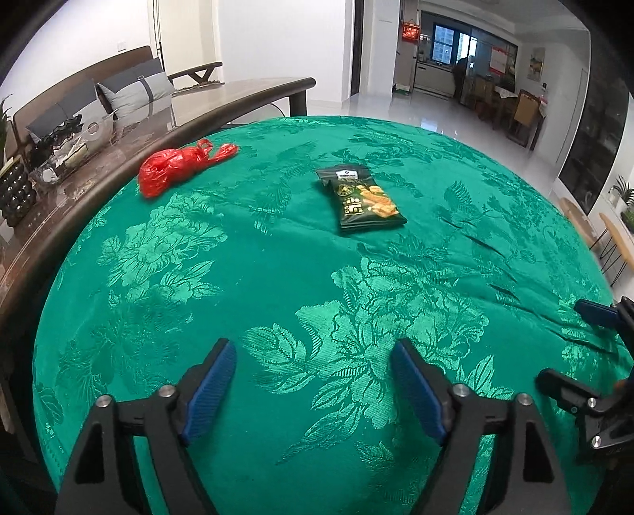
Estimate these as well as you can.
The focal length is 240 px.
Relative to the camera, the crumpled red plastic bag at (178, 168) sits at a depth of 21 cm.
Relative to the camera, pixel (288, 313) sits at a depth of 13 cm.
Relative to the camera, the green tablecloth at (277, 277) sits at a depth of 15 cm.
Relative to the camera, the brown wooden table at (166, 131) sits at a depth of 30 cm.
